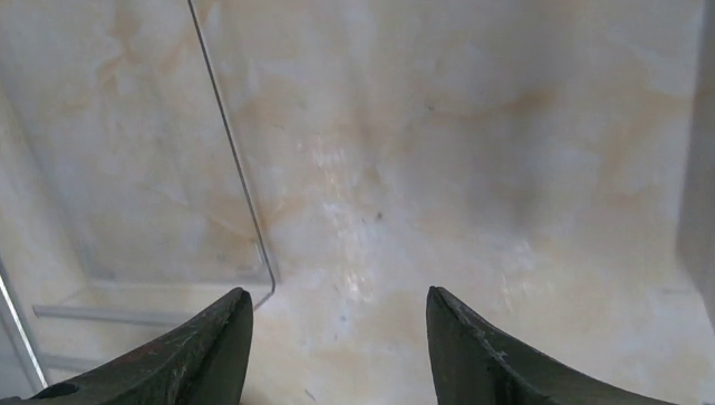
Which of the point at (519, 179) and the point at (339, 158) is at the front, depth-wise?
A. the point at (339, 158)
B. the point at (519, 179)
B.
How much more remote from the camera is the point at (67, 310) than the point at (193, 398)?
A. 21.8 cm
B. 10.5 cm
A.
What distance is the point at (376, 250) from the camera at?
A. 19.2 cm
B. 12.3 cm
A.
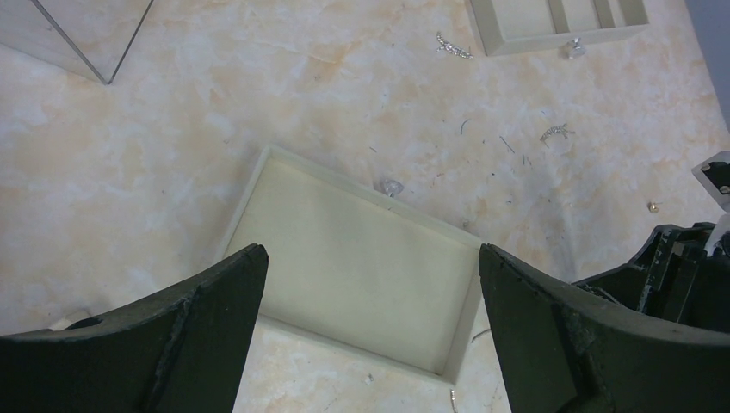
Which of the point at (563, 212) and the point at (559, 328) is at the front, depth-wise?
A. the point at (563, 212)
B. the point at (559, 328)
B.
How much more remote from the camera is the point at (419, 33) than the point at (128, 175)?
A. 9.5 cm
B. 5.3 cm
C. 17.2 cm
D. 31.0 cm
A.
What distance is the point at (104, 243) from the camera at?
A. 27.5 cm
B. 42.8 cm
A.
